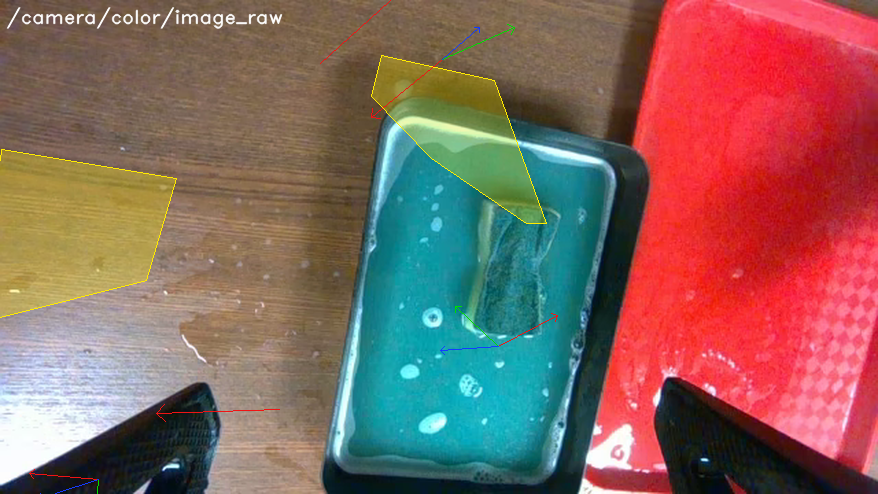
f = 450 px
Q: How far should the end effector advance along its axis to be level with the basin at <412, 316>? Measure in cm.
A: 19.7 centimetres
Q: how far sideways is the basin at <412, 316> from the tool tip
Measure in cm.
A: left: 2.1 centimetres
